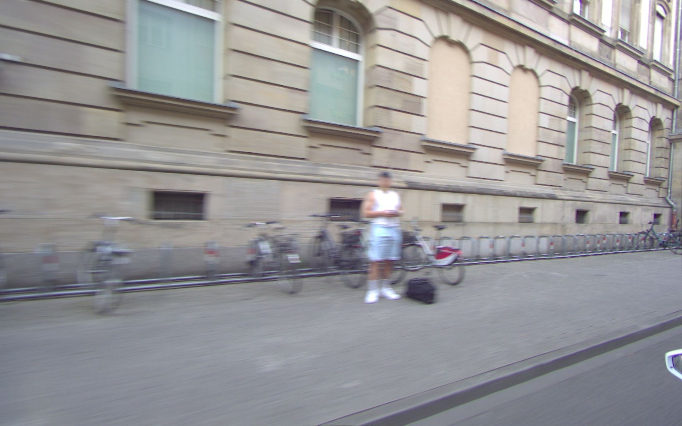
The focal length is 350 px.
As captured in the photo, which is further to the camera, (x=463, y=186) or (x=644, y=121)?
(x=644, y=121)

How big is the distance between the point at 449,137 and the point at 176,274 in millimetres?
7631

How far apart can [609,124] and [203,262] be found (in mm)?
17488

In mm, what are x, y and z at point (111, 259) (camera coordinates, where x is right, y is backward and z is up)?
(-2812, -4234, -513)

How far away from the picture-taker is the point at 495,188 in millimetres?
10480

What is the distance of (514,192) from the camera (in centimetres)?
1082

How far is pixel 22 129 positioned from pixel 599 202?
17.0m

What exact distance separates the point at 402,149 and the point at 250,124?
3865 mm

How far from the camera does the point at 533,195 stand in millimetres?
11399

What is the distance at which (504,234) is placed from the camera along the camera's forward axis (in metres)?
10.7

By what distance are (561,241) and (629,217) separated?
6.87 metres

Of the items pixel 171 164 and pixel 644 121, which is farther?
pixel 644 121

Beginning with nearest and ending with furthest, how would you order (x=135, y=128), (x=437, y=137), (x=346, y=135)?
(x=135, y=128) < (x=346, y=135) < (x=437, y=137)

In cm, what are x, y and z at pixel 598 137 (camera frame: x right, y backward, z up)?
(1009, -1384, 297)

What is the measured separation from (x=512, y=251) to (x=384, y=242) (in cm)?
728

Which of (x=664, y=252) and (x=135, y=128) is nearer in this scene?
(x=135, y=128)

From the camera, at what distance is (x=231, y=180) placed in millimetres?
6459

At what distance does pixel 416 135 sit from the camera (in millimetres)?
9012

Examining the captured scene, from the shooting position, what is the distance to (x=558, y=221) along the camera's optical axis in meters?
12.1

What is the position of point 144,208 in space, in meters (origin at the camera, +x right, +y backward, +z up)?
(-3.30, -5.78, 0.12)

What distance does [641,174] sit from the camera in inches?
676

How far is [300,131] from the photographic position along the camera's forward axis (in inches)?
289

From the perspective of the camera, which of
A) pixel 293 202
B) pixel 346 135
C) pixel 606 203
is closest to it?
pixel 293 202
